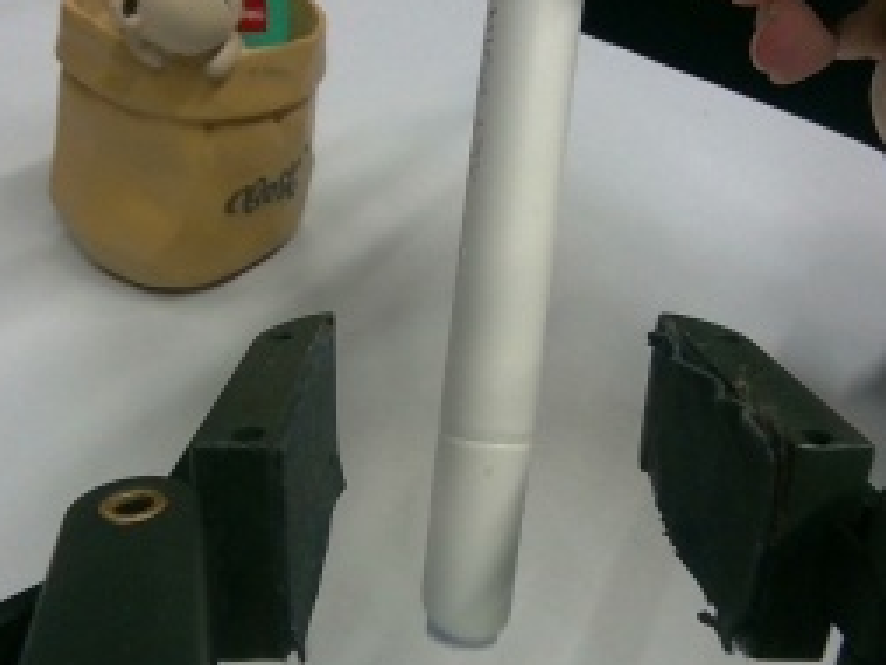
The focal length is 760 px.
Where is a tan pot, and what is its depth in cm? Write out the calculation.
Location: (183, 159)
Opposite edges: (59, 117), (309, 146)
Span in the image = sqrt((309 - 59)^2 + (146 - 117)^2) = 252 px
Actual span: about 7.3 cm
Depth = focal length * actual span / span in the image = 760 * 7.3 / 252 = 22.0 cm
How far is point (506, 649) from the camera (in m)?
0.177
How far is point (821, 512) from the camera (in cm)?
7.3
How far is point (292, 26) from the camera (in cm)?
24.4
